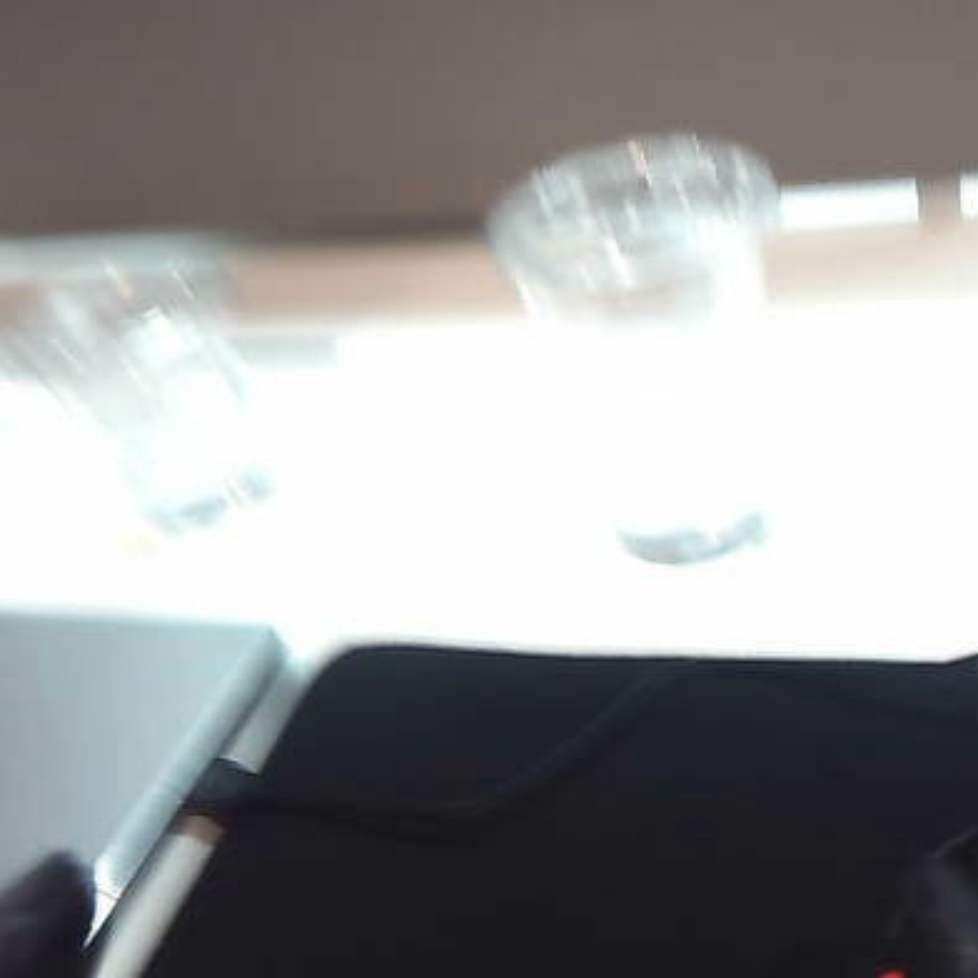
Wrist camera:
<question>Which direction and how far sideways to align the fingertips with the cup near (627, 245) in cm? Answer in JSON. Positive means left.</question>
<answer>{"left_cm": -0.8}</answer>
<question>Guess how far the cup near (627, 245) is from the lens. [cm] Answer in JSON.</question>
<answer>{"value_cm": 35.8}</answer>
